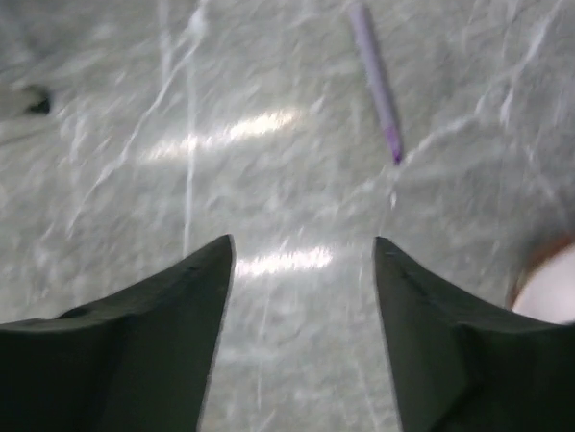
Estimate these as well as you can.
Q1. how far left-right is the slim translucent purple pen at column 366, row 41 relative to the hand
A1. 0.038m to the right

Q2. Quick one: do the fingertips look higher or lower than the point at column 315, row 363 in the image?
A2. higher

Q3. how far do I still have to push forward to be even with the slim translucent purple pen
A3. around 0.155m

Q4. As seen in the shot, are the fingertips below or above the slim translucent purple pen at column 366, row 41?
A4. below

